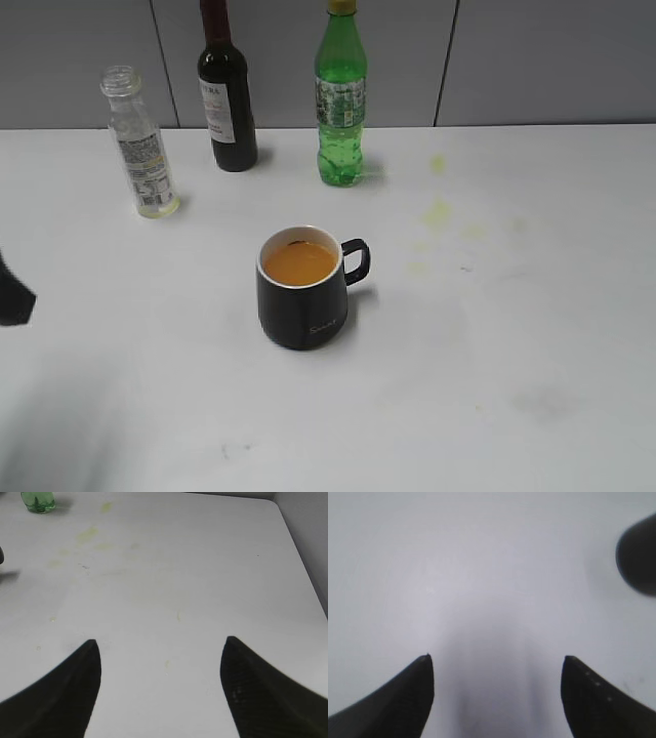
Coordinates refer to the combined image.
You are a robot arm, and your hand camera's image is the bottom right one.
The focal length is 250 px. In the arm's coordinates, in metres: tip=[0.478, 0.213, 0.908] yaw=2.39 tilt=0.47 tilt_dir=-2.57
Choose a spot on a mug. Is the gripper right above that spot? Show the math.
Mug: pixel (637, 555)
Spot straight below the gripper: (479, 652)
Gap right in the picture: about 0.155 m
Gap up in the picture: about 0.098 m
Picture right, in the arm's axes = (cos(yaw), sin(yaw)) = (cos(2.39), sin(2.39)) = (-0.731, 0.683)
Picture up, in the arm's axes = (-sin(yaw), cos(yaw)) = (-0.683, -0.731)
Move = gap right * picture right + gap up * picture up = 0.155 * (-0.731, 0.683) + 0.098 * (-0.683, -0.731) = (-0.180, 0.034) m
Goal = tip + move = (0.478, 0.213) + (-0.180, 0.034) = (0.298, 0.247) m
Distance to move = sqrt((-0.180)^2 + 0.034^2) = 0.183 m
Lined up (within 0.02 m)? 0.183 >= 0.02, so no
